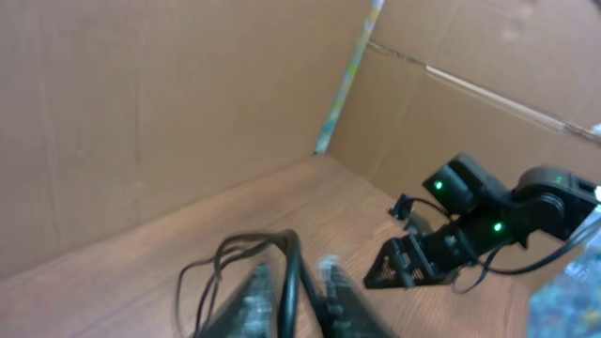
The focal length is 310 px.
**Question:** The spot at pixel column 93, row 28 is how far from the camera (inches)? Digits only.
**Answer:** 17

**Question:** distance from camera to the spot at pixel column 105, row 292 (inches)? Digits only.
**Answer:** 22

**Question:** Let me know whether the spot at pixel column 436, row 284 is farther from the camera than 30 inches.
**Answer:** No.

**Question:** For my depth test, please say which of the spot at pixel column 334, row 95 and the spot at pixel column 392, row 241 is the farther object.
**Answer:** spot at pixel column 334, row 95

**Question:** distance from camera to the spot at pixel column 233, row 110 (inches)? Digits only.
**Answer:** 29

**Question:** What distance separates the spot at pixel column 105, row 292 from the spot at pixel column 392, row 241 (inches)? Digits only.
**Answer:** 20

**Question:** What's the distance from my viewpoint to the spot at pixel column 439, row 289 (inches)? Digits only.
**Answer:** 31

